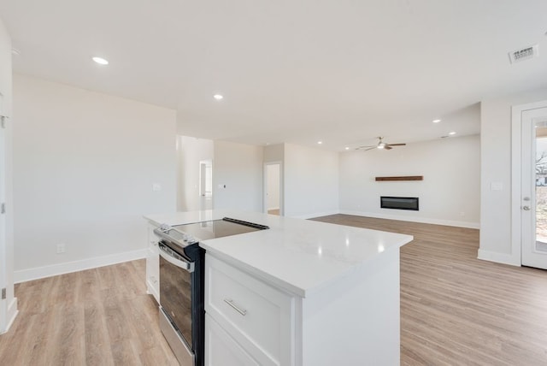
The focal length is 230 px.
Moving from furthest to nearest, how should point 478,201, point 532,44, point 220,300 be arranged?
point 478,201, point 532,44, point 220,300

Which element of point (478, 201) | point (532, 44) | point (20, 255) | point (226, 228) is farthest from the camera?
point (478, 201)

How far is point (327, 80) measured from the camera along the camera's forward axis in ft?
9.41

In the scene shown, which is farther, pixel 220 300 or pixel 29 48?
pixel 29 48

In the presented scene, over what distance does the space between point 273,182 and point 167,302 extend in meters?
8.90

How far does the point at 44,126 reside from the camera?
291 centimetres

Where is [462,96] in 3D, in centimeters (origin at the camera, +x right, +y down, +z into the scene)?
(279, -128, 340)

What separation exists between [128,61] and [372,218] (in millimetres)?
7657

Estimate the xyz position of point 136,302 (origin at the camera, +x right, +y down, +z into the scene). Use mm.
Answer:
(-1394, 1211, 2342)

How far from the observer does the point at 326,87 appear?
3078mm

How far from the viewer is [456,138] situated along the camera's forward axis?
6.37 m

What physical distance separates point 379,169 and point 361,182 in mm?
805

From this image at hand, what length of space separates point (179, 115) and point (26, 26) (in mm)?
2461

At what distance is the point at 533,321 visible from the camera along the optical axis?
2.02m

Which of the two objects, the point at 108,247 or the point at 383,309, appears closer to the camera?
the point at 383,309

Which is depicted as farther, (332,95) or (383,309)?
(332,95)

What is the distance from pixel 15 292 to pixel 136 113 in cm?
261

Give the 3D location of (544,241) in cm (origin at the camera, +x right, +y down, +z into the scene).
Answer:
(374, 81, 318)

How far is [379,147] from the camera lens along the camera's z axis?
6027 millimetres

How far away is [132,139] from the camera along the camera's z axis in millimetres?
3551

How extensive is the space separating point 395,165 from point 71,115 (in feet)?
26.6

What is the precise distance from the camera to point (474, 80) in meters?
2.87

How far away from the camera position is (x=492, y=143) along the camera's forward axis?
11.5ft
